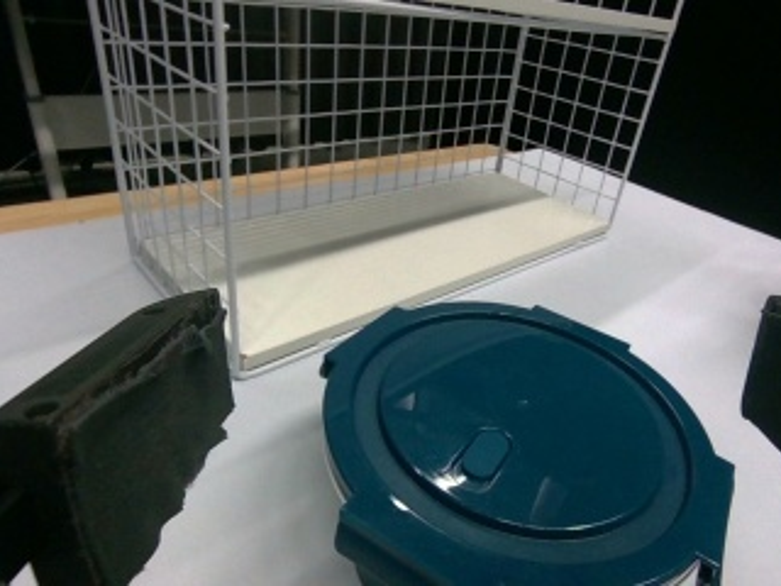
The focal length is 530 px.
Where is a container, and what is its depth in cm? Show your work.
Position in the image: (516, 445)
Opposite edges: (325, 443), (709, 443)
Apparent size = 709 − 325 = 384 px
Physical size ≈ 14.1 cm
Depth = focal length × physical size / apparent size = 530 × 14.1 / 384 = 19.5 cm
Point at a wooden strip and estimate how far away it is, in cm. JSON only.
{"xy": [42, 213], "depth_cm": 41.8}
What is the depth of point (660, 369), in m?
0.35
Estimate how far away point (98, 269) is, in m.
0.35
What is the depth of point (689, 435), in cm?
20.0
